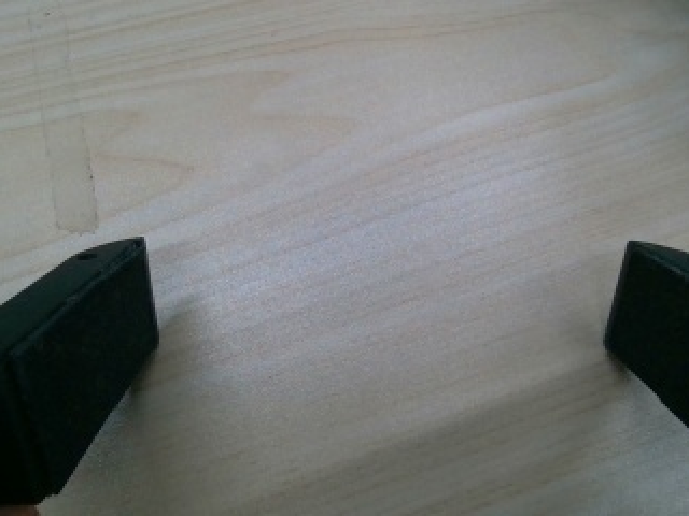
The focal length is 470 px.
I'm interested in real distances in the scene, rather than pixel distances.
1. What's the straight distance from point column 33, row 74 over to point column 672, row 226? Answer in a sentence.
Going straight from point column 33, row 74 to point column 672, row 226 covers 167 mm.
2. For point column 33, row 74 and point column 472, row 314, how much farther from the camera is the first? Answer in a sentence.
Relative to the camera, point column 33, row 74 is deeper than point column 472, row 314 by 27 mm.
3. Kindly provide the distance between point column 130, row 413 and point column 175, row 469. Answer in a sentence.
Point column 130, row 413 and point column 175, row 469 sit about 14 mm from each other.
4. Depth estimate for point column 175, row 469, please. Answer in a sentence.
The distance from the camera to point column 175, row 469 is 86 mm.
